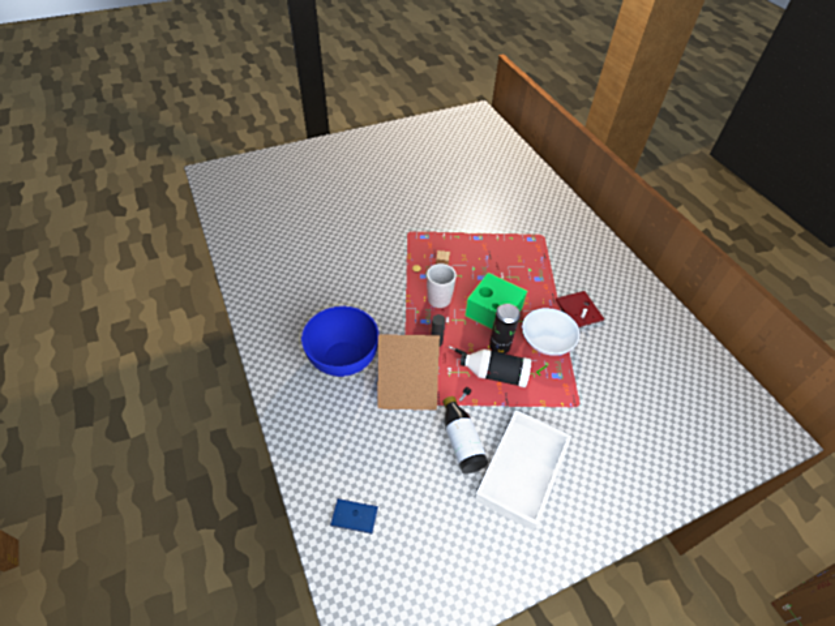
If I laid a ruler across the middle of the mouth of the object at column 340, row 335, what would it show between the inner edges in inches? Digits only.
6.4
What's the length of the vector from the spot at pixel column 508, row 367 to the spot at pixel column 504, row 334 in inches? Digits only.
3.0
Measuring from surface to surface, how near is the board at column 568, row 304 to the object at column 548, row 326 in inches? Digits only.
1.0
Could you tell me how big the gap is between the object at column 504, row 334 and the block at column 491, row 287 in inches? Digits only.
0.4
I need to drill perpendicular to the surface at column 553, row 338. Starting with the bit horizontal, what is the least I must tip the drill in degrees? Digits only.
88
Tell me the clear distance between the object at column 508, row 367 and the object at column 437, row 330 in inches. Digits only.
2.5
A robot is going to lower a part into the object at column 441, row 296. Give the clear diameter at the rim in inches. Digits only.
2.6
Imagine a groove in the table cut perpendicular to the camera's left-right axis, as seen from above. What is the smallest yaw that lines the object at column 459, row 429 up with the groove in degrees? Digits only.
19
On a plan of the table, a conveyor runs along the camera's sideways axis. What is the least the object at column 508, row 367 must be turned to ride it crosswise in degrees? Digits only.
79
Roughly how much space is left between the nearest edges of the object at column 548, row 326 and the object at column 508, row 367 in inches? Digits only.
1.5
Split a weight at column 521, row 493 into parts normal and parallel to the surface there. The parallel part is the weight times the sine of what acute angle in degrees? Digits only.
0
